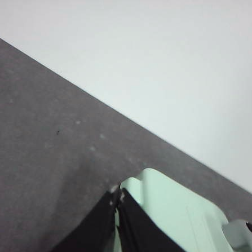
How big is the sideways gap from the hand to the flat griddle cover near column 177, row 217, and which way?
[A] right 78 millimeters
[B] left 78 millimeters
[A]

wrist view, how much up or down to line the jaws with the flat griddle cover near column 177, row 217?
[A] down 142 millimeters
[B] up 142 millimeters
[A]

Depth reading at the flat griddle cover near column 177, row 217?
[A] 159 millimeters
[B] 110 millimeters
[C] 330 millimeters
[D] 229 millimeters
[C]

